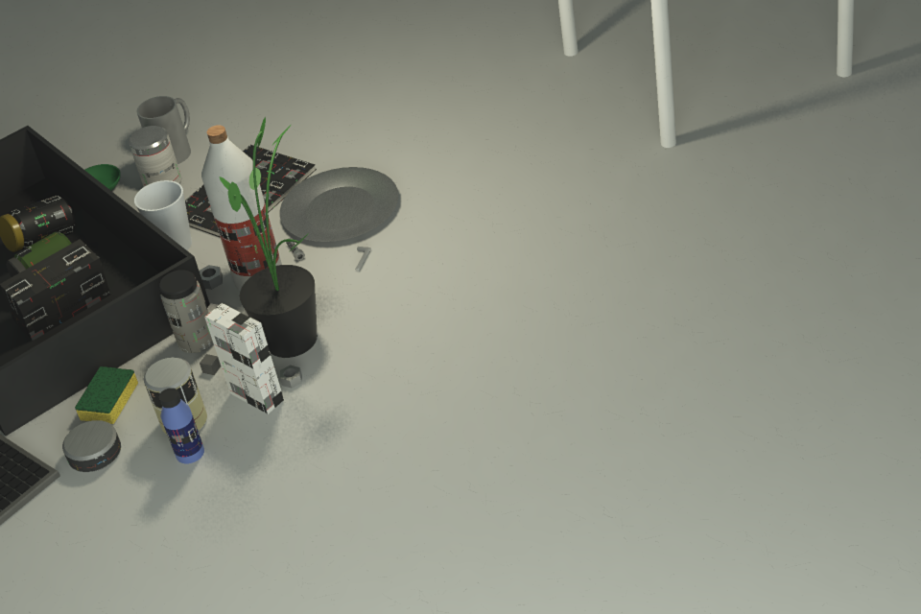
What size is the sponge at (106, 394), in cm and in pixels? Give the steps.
Real size ≈ 10.1 cm
Edges: (91, 420), (122, 368)
Apparent size = √((122 - 91)² + (420 - 368)²) = 61 px
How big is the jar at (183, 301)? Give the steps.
Real size ≈ 14.2 cm
Edges: (173, 271), (200, 351)
Apparent size = √((200 - 173)² + (351 - 271)²) = 84 px
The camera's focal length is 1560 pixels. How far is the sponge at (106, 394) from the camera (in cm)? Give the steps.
Depth = focal length · real size / apparent size = 1560 · 10.1 / 61 = 258.3 cm
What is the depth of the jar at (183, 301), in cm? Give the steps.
Depth = focal length · real size / apparent size = 1560 · 14.2 / 84 = 263.7 cm
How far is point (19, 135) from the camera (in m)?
2.945
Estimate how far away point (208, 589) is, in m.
2.189
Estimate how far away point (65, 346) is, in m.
2.486
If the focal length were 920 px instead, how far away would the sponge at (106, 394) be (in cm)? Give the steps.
Depth = focal length · real size / apparent size = 920 · 10.1 / 61 = 152.3 cm
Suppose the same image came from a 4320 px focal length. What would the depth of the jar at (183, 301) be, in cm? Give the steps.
Depth = focal length · real size / apparent size = 4320 · 14.2 / 84 = 730.3 cm
